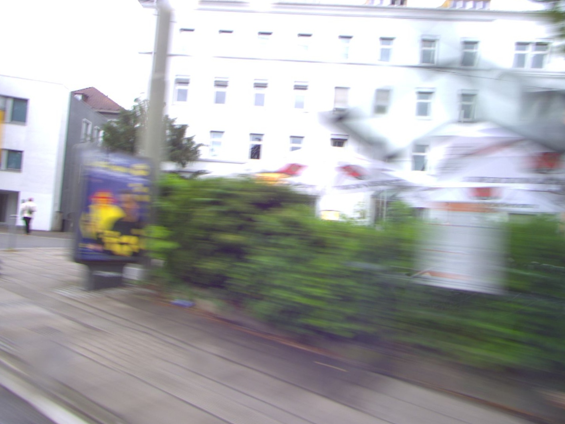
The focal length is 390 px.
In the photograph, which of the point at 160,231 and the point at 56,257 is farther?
the point at 56,257

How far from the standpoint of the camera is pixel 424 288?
4.40 m

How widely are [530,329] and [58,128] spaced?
30329mm

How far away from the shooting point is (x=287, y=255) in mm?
4883

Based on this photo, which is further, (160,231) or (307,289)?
(160,231)

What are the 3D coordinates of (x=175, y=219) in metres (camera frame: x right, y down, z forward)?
(-1.72, 0.12, 6.31)

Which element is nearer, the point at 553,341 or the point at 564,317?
the point at 553,341

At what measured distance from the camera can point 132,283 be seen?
279 inches

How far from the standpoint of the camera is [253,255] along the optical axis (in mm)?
5191

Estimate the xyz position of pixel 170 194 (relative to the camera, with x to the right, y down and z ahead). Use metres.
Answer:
(-2.13, -0.32, 7.50)

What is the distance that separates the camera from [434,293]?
4165 millimetres

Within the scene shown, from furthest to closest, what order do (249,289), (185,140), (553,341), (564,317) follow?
(185,140)
(249,289)
(564,317)
(553,341)

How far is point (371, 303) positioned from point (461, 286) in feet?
3.48

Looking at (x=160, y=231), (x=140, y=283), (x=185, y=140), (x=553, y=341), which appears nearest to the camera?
(x=553, y=341)

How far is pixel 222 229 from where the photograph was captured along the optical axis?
18.2 ft

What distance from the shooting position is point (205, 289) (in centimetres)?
599

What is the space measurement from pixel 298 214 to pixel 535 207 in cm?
854

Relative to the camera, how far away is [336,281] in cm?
465

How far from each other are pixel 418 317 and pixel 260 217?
7.42ft

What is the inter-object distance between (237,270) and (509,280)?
3.26 m

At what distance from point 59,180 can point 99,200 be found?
81.3 ft

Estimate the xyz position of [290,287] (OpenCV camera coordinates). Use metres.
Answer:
(0.10, 0.87, 4.70)

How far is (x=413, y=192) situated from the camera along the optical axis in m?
9.77
